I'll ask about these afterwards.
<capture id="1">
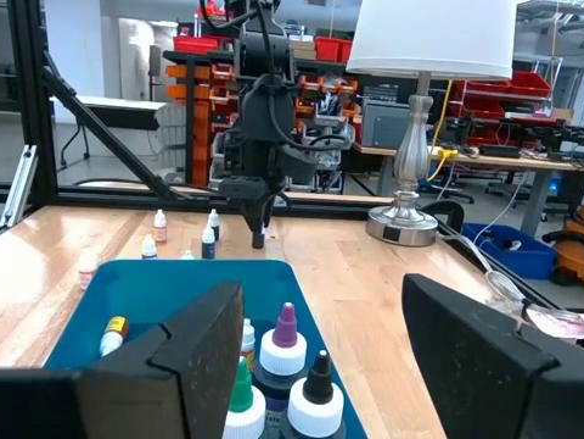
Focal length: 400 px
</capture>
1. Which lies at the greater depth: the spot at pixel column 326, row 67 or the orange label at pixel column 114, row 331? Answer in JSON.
{"answer": "spot at pixel column 326, row 67"}
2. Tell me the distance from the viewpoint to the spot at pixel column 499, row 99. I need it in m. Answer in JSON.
{"answer_m": 3.33}
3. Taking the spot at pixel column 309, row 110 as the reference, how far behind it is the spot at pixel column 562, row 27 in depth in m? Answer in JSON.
{"answer_m": 2.16}
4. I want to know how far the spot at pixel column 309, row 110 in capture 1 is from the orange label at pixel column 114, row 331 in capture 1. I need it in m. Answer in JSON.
{"answer_m": 2.06}
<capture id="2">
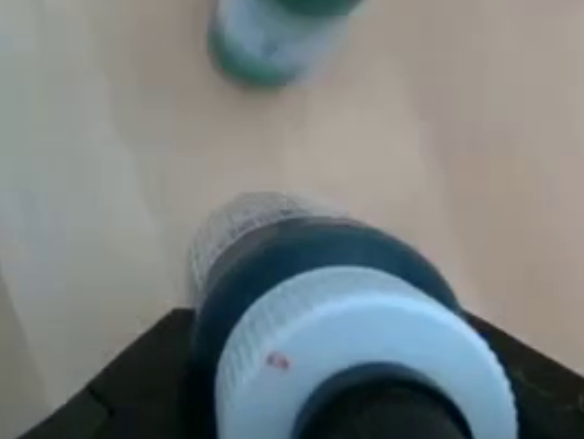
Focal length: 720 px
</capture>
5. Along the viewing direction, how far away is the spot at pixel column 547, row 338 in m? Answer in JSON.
{"answer_m": 0.25}
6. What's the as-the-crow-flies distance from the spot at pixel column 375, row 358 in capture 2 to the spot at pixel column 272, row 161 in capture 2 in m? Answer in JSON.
{"answer_m": 0.17}
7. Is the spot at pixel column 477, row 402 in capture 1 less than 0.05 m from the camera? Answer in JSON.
{"answer": false}
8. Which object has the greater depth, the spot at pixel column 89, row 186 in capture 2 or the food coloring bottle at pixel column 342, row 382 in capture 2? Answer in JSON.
{"answer": "spot at pixel column 89, row 186 in capture 2"}
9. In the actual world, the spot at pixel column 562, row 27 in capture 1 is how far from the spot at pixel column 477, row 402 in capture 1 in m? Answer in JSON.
{"answer_m": 5.70}
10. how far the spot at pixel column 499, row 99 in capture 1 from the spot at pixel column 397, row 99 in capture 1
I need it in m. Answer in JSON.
{"answer_m": 1.37}
